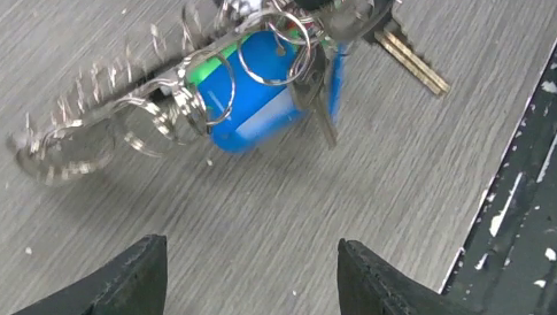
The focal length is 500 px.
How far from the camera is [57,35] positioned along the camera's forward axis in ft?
0.923

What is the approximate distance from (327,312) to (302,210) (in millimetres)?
50

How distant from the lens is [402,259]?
235 millimetres

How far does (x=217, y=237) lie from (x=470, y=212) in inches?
4.95

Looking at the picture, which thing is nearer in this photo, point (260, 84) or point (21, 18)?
point (260, 84)

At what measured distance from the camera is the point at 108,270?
111mm

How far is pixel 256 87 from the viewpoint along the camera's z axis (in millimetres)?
188

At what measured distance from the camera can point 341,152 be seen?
0.852ft

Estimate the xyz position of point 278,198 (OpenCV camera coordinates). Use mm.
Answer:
(0, 20, 245)

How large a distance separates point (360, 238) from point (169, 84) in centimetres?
11.7

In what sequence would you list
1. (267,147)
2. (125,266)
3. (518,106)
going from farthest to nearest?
(518,106) > (267,147) > (125,266)

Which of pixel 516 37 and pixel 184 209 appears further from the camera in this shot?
pixel 516 37

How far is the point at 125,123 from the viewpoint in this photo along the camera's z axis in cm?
19.3

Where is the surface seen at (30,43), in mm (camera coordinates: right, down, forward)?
(-140, -64, 278)

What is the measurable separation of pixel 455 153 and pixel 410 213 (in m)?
0.044

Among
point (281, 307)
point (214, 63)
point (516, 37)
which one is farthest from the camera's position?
point (516, 37)

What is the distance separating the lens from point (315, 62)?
0.179m

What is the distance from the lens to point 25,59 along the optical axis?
272 millimetres

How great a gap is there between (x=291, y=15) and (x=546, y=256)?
17.6 centimetres

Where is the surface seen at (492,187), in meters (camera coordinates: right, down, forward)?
(0.109, 0.016, 0.257)

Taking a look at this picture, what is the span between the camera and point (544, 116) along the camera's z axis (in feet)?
0.921

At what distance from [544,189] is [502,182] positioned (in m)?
0.022

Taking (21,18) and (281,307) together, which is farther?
(21,18)
